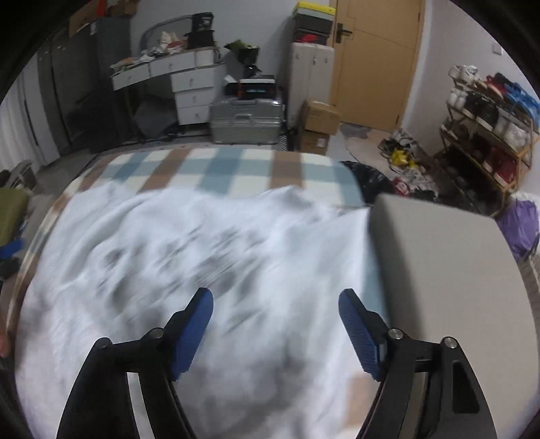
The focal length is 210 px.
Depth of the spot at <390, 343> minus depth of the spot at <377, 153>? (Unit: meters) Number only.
-1.433
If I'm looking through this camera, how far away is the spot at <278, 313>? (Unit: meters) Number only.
0.193
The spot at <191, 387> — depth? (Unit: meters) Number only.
0.140
